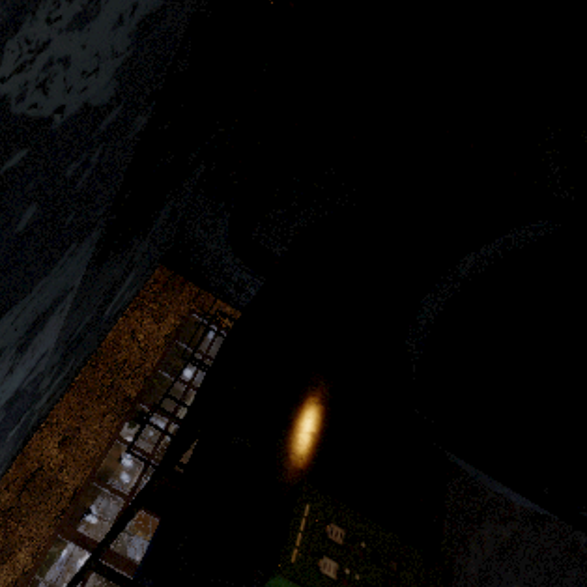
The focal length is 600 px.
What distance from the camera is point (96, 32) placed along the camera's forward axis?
170 inches

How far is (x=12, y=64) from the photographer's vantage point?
11.5ft

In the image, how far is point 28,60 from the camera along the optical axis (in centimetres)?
368

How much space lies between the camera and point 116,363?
19345 mm

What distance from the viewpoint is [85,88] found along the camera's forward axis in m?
4.85

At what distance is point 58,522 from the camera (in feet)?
53.4

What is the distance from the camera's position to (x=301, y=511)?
9.07m

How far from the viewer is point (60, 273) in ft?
27.2

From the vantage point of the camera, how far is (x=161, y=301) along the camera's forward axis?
843 inches
